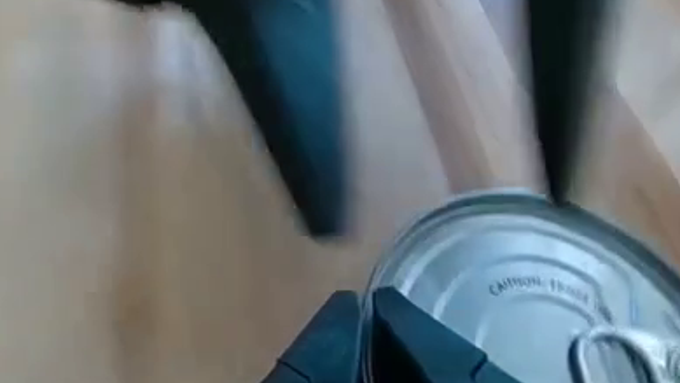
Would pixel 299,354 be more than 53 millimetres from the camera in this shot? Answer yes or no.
Yes
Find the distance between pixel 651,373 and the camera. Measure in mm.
Around 116 millimetres
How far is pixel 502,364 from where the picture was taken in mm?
Around 112 millimetres
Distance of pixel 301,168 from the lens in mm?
Around 109 millimetres
